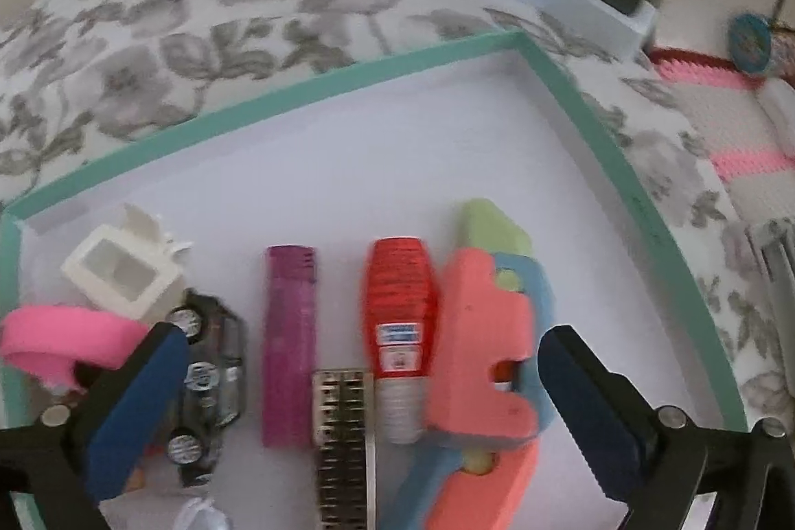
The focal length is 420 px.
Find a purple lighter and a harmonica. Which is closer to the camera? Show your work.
Purple lighter: at (291, 337), depth ≈ 15.0 cm
Harmonica: at (346, 467), depth ≈ 12.3 cm
Comparison: 12.3 < 15.0
Answer: harmonica
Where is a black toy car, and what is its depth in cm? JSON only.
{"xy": [209, 378], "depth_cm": 12.6}
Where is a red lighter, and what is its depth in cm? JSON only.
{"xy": [396, 323], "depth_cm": 14.2}
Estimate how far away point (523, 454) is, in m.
0.117
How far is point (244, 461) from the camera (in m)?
0.138
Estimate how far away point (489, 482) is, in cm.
11.3
